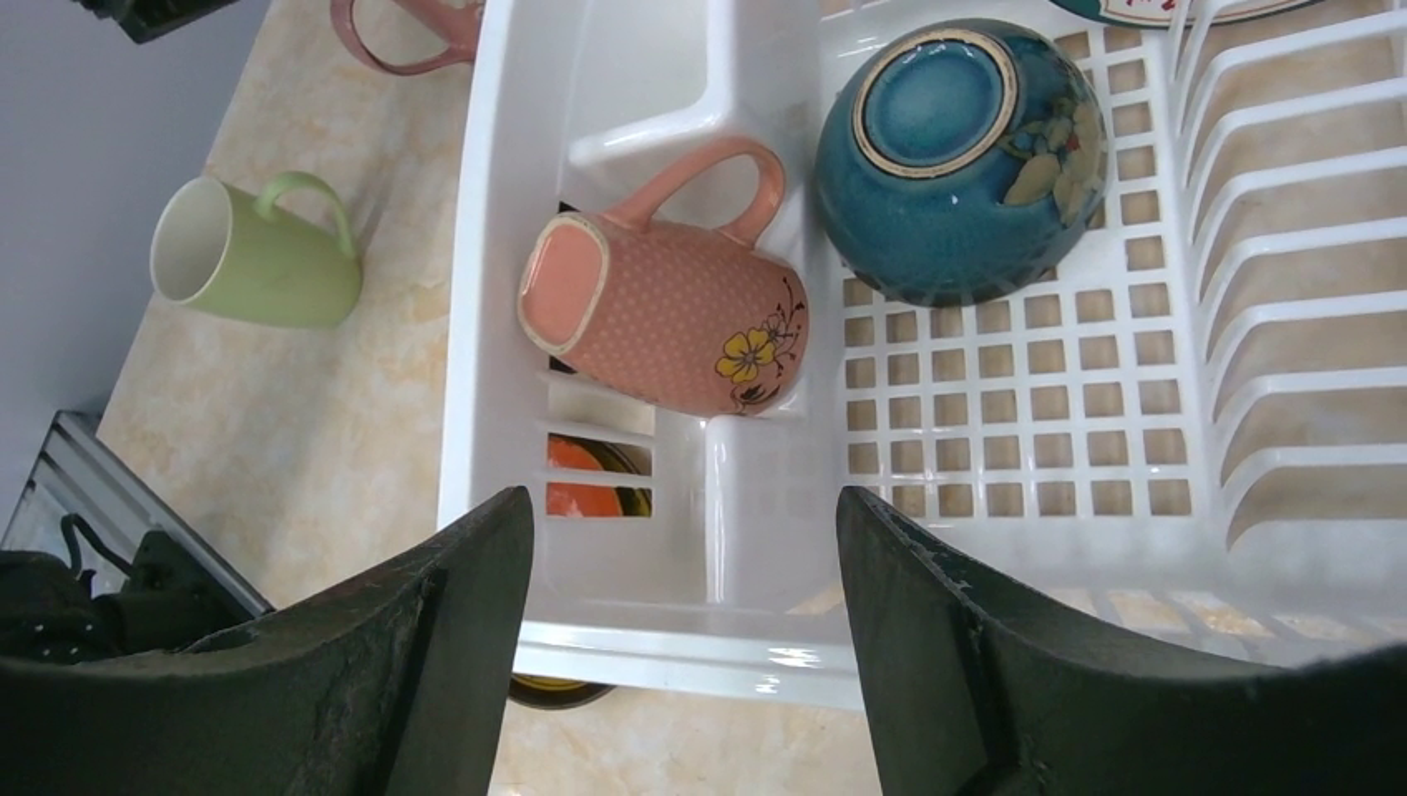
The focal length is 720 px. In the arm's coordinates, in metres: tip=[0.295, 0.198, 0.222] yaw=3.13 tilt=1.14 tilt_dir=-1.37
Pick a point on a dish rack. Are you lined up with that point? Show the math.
Dish rack: at (1130, 427)
Going straight down, the gripper lands at: (874, 537)
Error right in the image: about 0.106 m
Error up in the image: about 0.041 m
Image right, in the arm's axes = (cos(yaw), sin(yaw)) = (cos(3.13), sin(3.13)) = (-1.000, 0.012)
Image up, in the arm's axes = (-sin(yaw), cos(yaw)) = (-0.012, -1.000)
Move = error right * image right + error up * image up = 0.106 * (-1.000, 0.012) + 0.041 * (-0.012, -1.000) = (-0.106, -0.040) m
Target = tip + move = (0.295, 0.198) + (-0.106, -0.040) = (0.189, 0.158) m
Distance to move = sqrt((-0.106)^2 + (-0.040)^2) = 0.113 m
Lined up (within 0.02 m)? 0.113 >= 0.02, so no
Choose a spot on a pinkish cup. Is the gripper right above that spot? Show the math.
Pinkish cup: at (657, 302)
Going straight down, the gripper lands at: (874, 537)
Error right in the image: about -0.050 m
Error up in the image: about 0.078 m
Image right, in the arm's axes = (cos(yaw), sin(yaw)) = (cos(3.13), sin(3.13)) = (-1.000, 0.012)
Image up, in the arm's axes = (-sin(yaw), cos(yaw)) = (-0.012, -1.000)
Move = error right * image right + error up * image up = -0.050 * (-1.000, 0.012) + 0.078 * (-0.012, -1.000) = (0.049, -0.079) m
Target = tip + move = (0.295, 0.198) + (0.049, -0.079) = (0.344, 0.119) m
Distance to move = sqrt(0.049^2 + (-0.079)^2) = 0.093 m
Lined up (within 0.02 m)? 0.093 >= 0.02, so no
